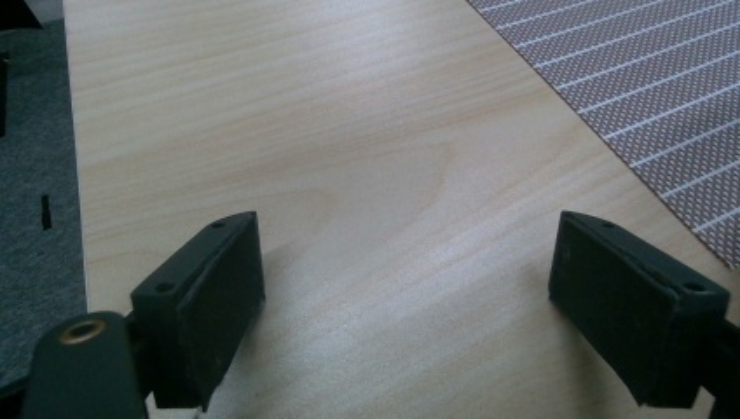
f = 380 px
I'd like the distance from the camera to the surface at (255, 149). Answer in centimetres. 12.5 centimetres
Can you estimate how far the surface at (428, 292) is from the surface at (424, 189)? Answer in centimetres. 3.3 centimetres
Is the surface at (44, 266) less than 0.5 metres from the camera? no
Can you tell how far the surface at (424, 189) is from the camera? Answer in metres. 0.118 metres
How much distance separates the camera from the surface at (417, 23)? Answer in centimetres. 15.8 centimetres
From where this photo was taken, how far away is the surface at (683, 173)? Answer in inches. 4.8 inches
